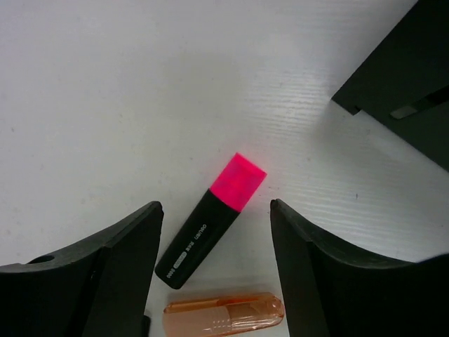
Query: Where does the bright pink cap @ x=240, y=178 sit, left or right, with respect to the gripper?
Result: right
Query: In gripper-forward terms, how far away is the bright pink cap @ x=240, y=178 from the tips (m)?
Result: 0.031 meters
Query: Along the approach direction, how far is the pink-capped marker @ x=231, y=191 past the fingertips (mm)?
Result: 25 millimeters
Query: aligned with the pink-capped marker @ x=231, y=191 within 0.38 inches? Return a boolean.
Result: false
